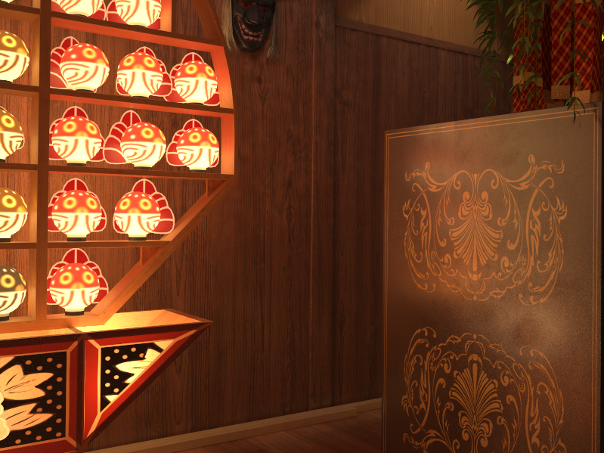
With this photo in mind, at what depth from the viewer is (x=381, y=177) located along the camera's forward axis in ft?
11.2

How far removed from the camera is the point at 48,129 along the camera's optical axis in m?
1.93

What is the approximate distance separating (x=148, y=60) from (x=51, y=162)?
0.71 m

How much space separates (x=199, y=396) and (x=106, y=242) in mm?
1100

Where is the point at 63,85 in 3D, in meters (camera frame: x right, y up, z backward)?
(-0.72, 0.43, -2.06)

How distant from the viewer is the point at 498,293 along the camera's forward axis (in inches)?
75.7

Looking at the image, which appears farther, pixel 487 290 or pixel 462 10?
pixel 462 10

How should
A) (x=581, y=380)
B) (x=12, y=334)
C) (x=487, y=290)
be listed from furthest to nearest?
(x=12, y=334) → (x=487, y=290) → (x=581, y=380)

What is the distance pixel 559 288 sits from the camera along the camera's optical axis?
1.77m

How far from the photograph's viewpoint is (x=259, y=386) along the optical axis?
120 inches

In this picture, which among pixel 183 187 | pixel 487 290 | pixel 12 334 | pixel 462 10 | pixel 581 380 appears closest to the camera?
pixel 581 380

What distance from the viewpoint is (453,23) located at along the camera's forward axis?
3.66m

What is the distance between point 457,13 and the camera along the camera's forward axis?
3677mm

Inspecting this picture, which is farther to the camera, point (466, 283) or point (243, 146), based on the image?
point (243, 146)

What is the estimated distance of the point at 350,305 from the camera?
3310 mm

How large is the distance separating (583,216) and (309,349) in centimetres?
174

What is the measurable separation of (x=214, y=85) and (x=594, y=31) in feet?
3.88

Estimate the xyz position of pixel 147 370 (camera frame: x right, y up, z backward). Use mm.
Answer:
(-448, -416, -1971)

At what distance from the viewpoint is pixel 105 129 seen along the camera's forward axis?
2.64 meters

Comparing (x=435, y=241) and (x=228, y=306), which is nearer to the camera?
(x=435, y=241)

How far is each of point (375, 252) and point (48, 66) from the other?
1920 mm

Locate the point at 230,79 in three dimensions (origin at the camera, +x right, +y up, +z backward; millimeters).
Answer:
(-239, 493, -2237)

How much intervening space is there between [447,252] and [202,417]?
4.60 ft
